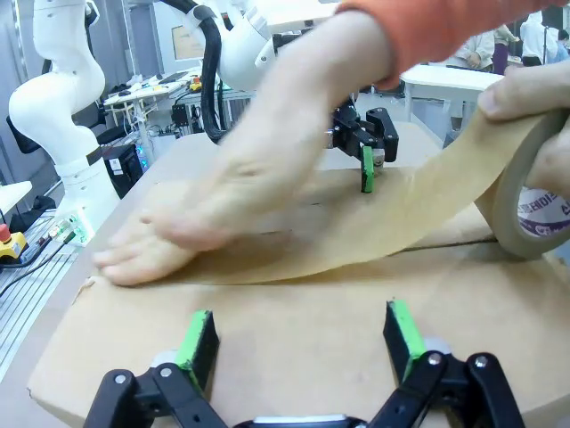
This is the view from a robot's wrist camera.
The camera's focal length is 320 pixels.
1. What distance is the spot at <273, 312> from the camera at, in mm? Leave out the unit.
171
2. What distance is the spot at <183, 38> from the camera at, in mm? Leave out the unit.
2513
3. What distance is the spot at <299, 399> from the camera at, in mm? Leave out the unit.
125
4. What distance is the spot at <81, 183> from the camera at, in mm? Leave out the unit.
583
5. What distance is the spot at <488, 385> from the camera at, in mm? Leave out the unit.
76
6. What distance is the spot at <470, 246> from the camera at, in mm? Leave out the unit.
209
